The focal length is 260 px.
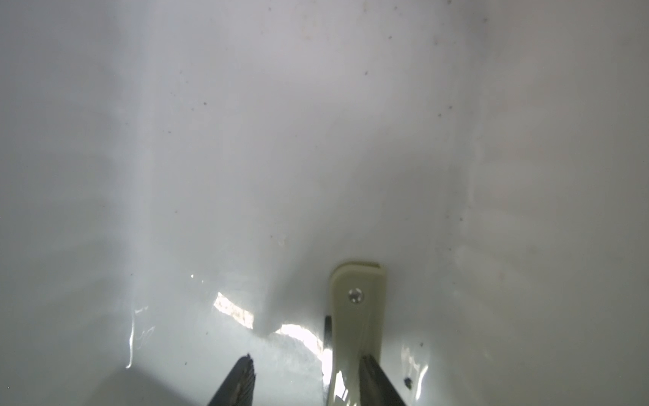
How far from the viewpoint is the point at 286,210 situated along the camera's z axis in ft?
0.340

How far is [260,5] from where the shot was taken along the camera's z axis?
9.1 centimetres

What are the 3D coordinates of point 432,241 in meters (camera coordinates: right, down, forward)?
(0.043, 0.014, 0.107)

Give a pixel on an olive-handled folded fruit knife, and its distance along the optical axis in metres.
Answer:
[358, 313], 0.105 metres

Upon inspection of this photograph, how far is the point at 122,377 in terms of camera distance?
0.114 m

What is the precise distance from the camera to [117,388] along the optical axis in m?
0.113

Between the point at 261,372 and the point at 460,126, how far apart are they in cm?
12.6

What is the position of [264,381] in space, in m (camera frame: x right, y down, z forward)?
(-0.027, 0.074, 0.114)

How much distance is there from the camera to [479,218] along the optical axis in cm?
10.6

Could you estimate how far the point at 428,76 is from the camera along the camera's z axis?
9.6 centimetres

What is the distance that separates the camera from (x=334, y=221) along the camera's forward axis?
0.105m

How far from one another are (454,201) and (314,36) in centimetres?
8.0

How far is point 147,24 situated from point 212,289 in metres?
0.102

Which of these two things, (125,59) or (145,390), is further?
(145,390)

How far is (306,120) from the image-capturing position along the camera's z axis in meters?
0.098

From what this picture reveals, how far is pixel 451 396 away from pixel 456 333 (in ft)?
0.089
